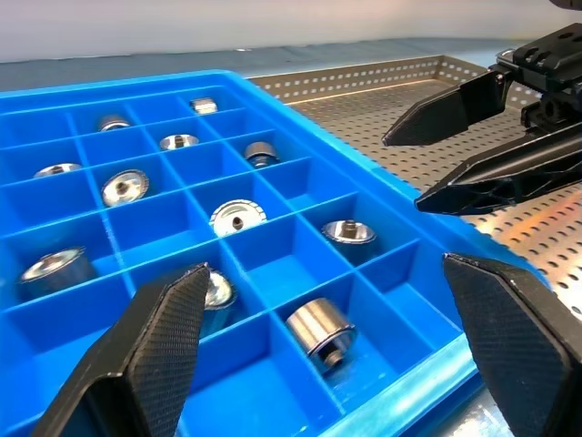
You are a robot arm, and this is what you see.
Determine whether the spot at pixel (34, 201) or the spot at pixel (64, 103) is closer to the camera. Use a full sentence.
In the comparison between the spot at pixel (34, 201) and the spot at pixel (64, 103), the closer to the camera is the spot at pixel (34, 201).
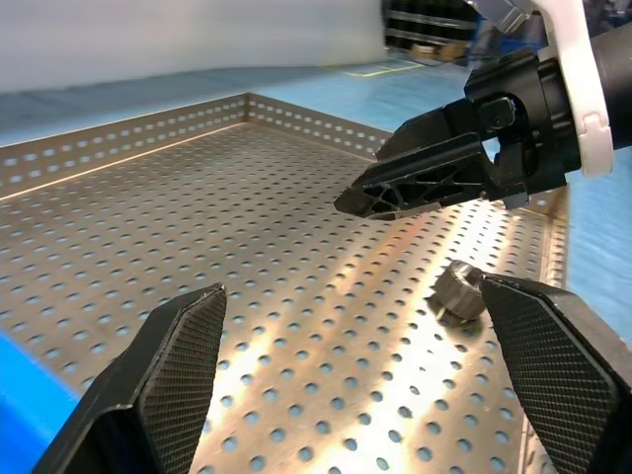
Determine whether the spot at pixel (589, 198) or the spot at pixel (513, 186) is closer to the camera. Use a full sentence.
In the comparison between the spot at pixel (589, 198) and the spot at pixel (513, 186), the closer to the camera is the spot at pixel (513, 186).
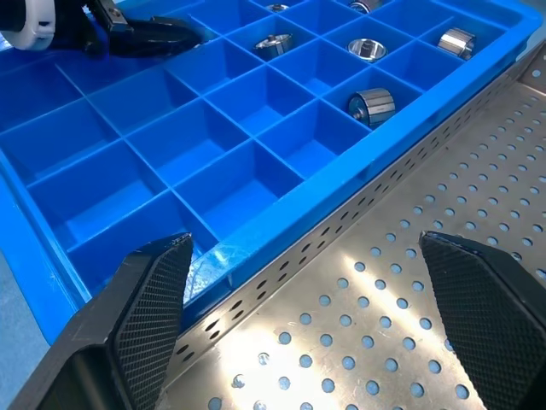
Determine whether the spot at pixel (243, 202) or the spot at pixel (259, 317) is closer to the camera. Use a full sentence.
In the comparison between the spot at pixel (243, 202) and the spot at pixel (259, 317), the closer to the camera is the spot at pixel (259, 317).
